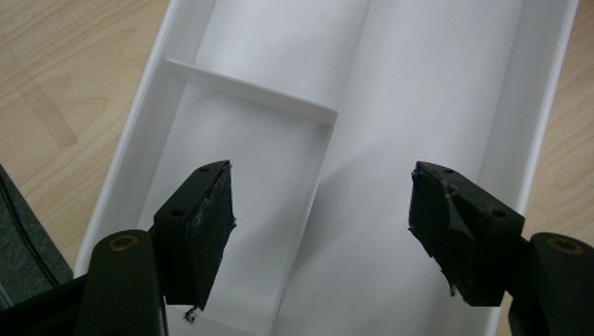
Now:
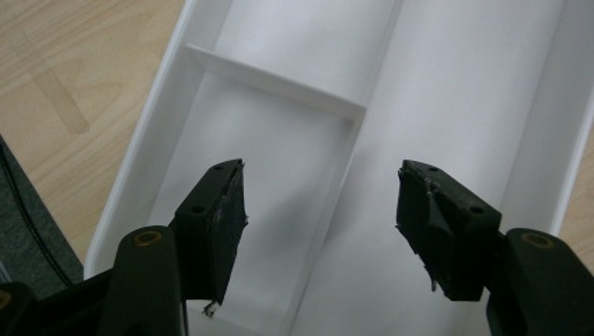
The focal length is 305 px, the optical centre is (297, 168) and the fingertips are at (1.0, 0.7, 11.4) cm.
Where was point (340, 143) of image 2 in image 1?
[317, 146]
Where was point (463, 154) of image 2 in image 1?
[433, 155]
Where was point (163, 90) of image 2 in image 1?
[145, 102]
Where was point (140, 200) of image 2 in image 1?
[127, 209]
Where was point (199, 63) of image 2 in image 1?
[180, 76]
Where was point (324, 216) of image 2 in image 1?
[304, 217]
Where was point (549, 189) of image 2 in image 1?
[513, 183]
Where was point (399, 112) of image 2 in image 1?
[372, 116]
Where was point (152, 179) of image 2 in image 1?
[137, 188]
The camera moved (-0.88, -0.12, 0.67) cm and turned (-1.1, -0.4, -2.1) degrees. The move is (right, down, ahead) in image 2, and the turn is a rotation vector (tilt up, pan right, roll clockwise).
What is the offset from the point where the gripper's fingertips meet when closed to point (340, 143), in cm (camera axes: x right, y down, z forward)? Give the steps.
Match in image 1: (317, 146)
Lens distortion: small
Without the rotation = (317, 146) rotated by (1.1, 0.4, 2.1) degrees = (320, 141)
Shift in x = 320 - 340 = -20 px
Pixels from centre = 320 - 297 = 23 px
Depth = (focal length * move right - pixels from centre * move ahead) / shift = (305 * (-0.88) - 23 * 0.67) / (-20) = (-268.4 - 15.41) / (-20) = -283.81 / (-20) = 14.2 cm
Right of the camera = (x - centre x) * depth / focal length = (340 - 297) * 14.2 / 305 = 2.0 cm
Down from the camera = (y - centre y) * depth / focal length = (143 - 168) * 14.2 / 305 = -1.2 cm
Offset = (right, down, depth) - fingertips = (2.0, -1.2, 14.2) - (1.0, 0.7, 11.4) = (1.0, -1.9, 2.8) cm
Would closing now pinch that exact spot? no
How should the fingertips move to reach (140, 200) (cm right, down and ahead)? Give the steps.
Match in image 1: (127, 209)
Lens distortion: small
Without the rotation = (127, 209) rotated by (1.1, 0.4, 2.1) degrees = (129, 197)
Shift in x = 129 - 140 = -11 px
Pixels from centre = 129 - 297 = -168 px
Depth = (focal length * move right - pixels from centre * move ahead) / shift = (305 * (-0.88) - (-168) * 0.67) / (-11) = (-268.4 - (-112.56)) / (-11) = -155.84 / (-11) = 14.2 cm
Right of the camera = (x - centre x) * depth / focal length = (140 - 297) * 14.2 / 305 = -7.3 cm
Down from the camera = (y - centre y) * depth / focal length = (200 - 168) * 14.2 / 305 = 1.5 cm
Offset = (right, down, depth) - fingertips = (-7.3, 1.5, 14.2) - (1.0, 0.7, 11.4) = (-8.3, 0.8, 2.8) cm
Would closing now pinch that exact spot? no
